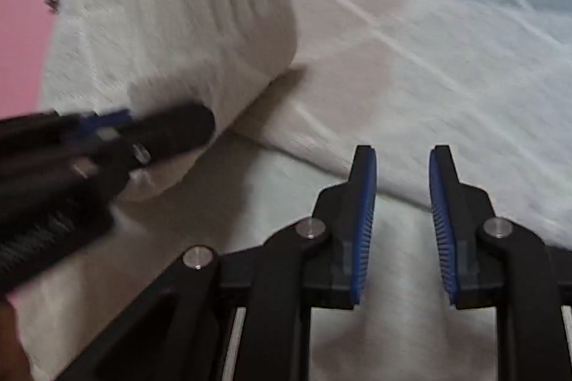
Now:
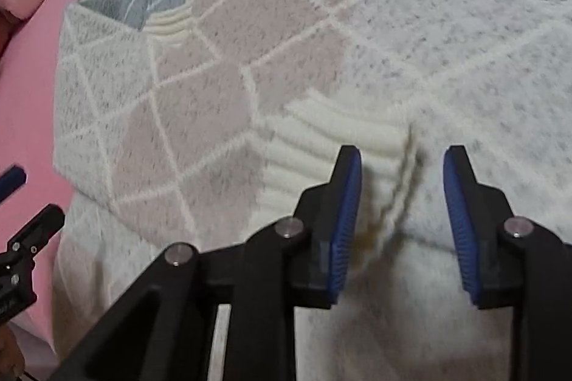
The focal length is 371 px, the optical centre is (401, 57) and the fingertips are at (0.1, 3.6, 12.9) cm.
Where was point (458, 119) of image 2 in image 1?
[494, 125]
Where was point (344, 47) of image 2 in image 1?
[391, 57]
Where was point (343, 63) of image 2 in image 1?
[390, 70]
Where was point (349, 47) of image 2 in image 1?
[395, 57]
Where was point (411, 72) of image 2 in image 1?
[451, 83]
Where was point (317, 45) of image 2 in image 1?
[364, 52]
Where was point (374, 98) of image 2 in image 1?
[420, 101]
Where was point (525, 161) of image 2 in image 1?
[546, 160]
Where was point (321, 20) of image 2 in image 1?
[367, 31]
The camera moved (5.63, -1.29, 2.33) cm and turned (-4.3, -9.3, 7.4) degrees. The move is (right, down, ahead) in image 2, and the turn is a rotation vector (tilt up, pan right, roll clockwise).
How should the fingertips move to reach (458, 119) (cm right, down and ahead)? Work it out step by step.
In image 1: (494, 125)
Lens distortion: small
Without the rotation = (494, 125) rotated by (4.3, 9.3, -7.4) degrees = (567, 83)
Shift in x = 567 - 458 = 109 px
Pixels from centre = 567 - 401 = 166 px
Depth = (focal length * move right - pixels from centre * move ahead) / shift = (371 * 5.63 - 166 * 2.33) / 109 = (2088.73 - 386.78) / 109 = 1701.95 / 109 = 15.6 cm
Right of the camera = (x - centre x) * depth / focal length = (458 - 401) * 15.6 / 371 = 2.4 cm
Down from the camera = (y - centre y) * depth / focal length = (119 - 57) * 15.6 / 371 = 2.6 cm
Offset = (right, down, depth) - fingertips = (2.4, 2.6, 15.6) - (0.1, 3.6, 12.9) = (2.3, -1.0, 2.7) cm
If I closed now, would that point be between the fingertips? no
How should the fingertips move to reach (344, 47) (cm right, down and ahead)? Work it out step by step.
In image 1: (391, 57)
Lens distortion: small
Without the rotation = (391, 57) rotated by (4.3, 9.3, -7.4) degrees = (450, 26)
Shift in x = 450 - 344 = 106 px
Pixels from centre = 450 - 401 = 49 px
Depth = (focal length * move right - pixels from centre * move ahead) / shift = (371 * 5.63 - 49 * 2.33) / 106 = (2088.73 - 114.17) / 106 = 1974.56 / 106 = 18.6 cm
Right of the camera = (x - centre x) * depth / focal length = (344 - 401) * 18.6 / 371 = -2.9 cm
Down from the camera = (y - centre y) * depth / focal length = (47 - 57) * 18.6 / 371 = -0.5 cm
Offset = (right, down, depth) - fingertips = (-2.9, -0.5, 18.6) - (0.1, 3.6, 12.9) = (-3.0, -4.1, 5.7) cm
If I closed now, would that point be between the fingertips? no
